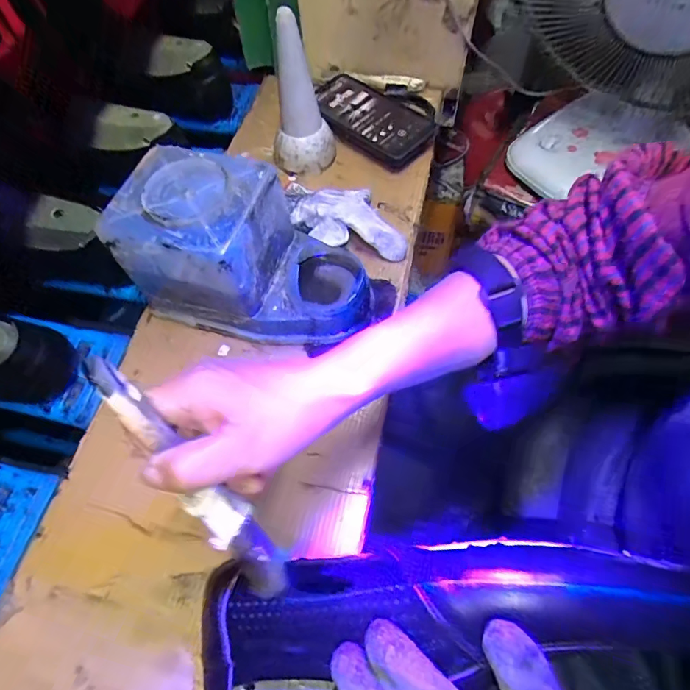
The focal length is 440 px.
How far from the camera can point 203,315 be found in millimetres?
390

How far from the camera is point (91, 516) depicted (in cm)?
33.5

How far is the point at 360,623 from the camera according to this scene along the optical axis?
0.22 m

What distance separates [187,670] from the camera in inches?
11.44

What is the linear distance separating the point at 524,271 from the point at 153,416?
23.3 cm

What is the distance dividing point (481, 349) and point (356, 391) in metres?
0.09

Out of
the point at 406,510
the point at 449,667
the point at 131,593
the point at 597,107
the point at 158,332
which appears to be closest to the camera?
the point at 449,667

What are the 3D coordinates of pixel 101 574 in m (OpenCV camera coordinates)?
(-0.175, 0.165, 0.319)

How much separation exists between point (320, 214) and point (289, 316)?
0.12m

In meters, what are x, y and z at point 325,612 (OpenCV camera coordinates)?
(-0.010, 0.137, 0.228)

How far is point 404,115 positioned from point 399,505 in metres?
0.48

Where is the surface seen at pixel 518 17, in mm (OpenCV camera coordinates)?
(225, -424, 574)

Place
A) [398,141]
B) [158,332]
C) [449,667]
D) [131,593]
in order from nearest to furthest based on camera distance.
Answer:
[449,667]
[131,593]
[158,332]
[398,141]

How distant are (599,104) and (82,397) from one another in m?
0.83

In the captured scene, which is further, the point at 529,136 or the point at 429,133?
the point at 529,136

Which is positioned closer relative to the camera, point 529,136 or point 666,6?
point 666,6

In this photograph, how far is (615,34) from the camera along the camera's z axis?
1.606 feet

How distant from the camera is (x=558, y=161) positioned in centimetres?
69.3

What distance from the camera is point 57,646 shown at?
0.30m

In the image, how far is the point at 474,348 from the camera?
28.1 cm

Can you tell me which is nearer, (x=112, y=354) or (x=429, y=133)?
(x=112, y=354)

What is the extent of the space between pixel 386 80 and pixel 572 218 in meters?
0.38

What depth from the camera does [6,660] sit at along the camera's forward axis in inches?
11.58
